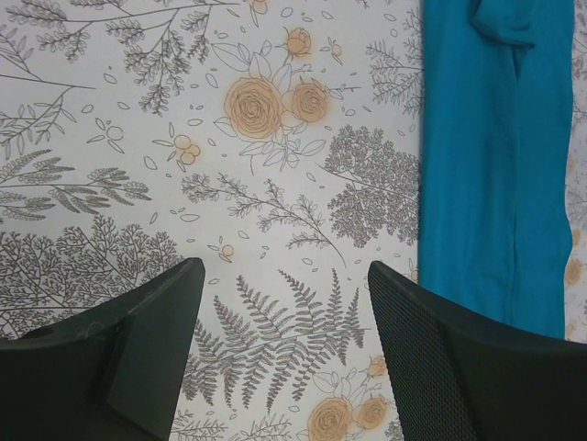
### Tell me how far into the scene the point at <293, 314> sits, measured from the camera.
The picture puts the point at <293, 314> at a depth of 0.25 metres.

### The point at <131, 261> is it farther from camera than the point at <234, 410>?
nope

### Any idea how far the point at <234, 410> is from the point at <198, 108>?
Between the point at <234, 410> and the point at <198, 108>, the distance is 0.20 metres.

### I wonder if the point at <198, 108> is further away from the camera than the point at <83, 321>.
yep

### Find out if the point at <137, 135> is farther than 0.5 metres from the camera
nope

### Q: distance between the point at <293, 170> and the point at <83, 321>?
The estimated distance from the point at <83, 321> to the point at <293, 170> is 0.18 metres.

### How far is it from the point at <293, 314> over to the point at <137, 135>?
Between the point at <293, 314> and the point at <137, 135>, the distance is 0.15 metres.

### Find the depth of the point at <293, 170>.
The depth of the point at <293, 170> is 0.25 metres.

